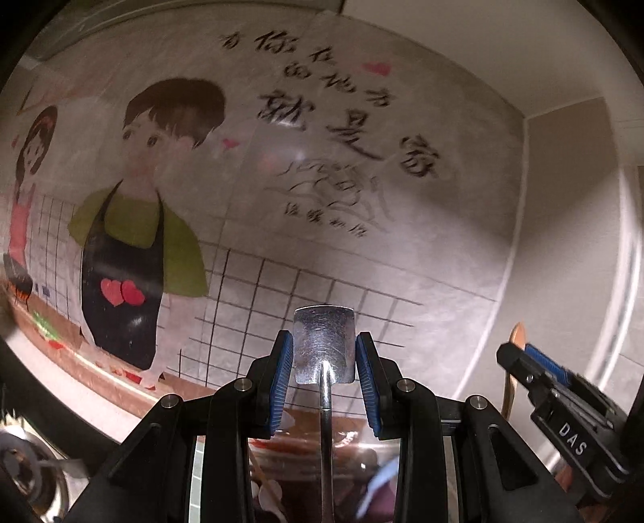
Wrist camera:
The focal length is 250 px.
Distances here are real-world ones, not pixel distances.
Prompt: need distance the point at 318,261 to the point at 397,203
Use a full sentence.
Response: Between the point at 318,261 and the point at 397,203, the distance is 11.4 centimetres.

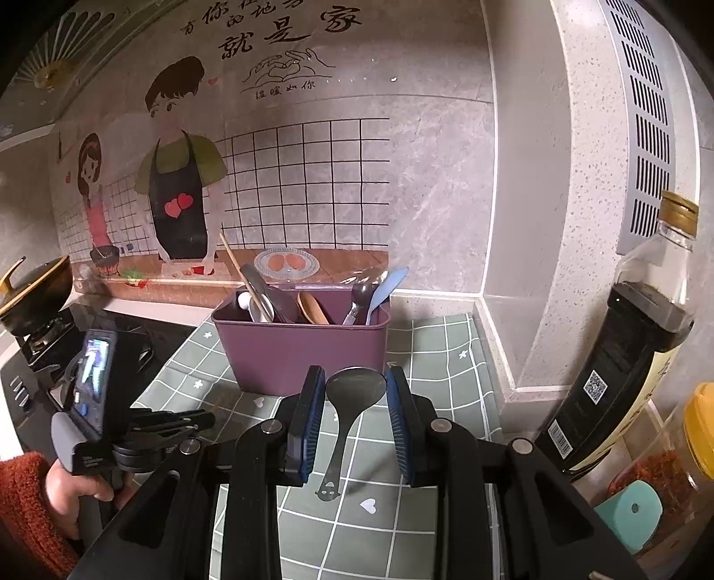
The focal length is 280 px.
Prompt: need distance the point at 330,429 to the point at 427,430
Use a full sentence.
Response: Between the point at 330,429 and the point at 427,430, the distance is 21.9 centimetres.

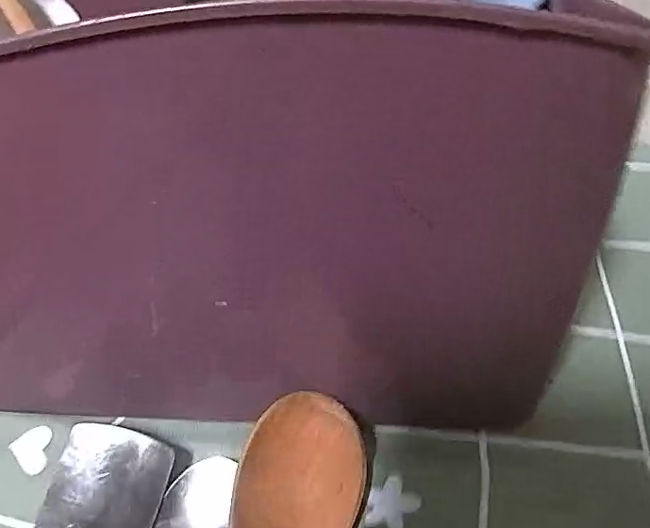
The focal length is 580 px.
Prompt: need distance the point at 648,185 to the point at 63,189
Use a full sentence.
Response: Between the point at 648,185 and the point at 63,189, the distance is 23.2 centimetres.

